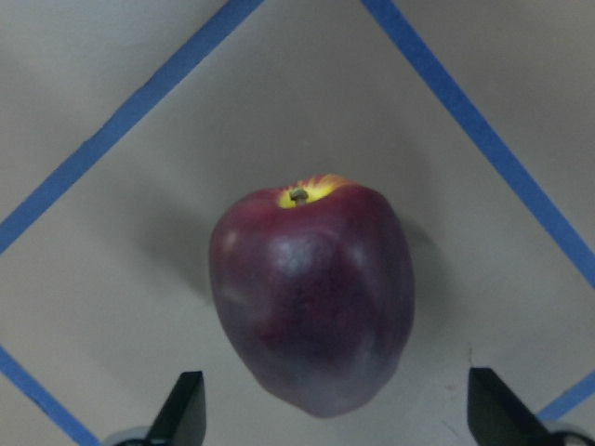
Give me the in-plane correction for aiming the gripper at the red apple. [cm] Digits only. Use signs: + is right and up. (-0.8, 4.5)
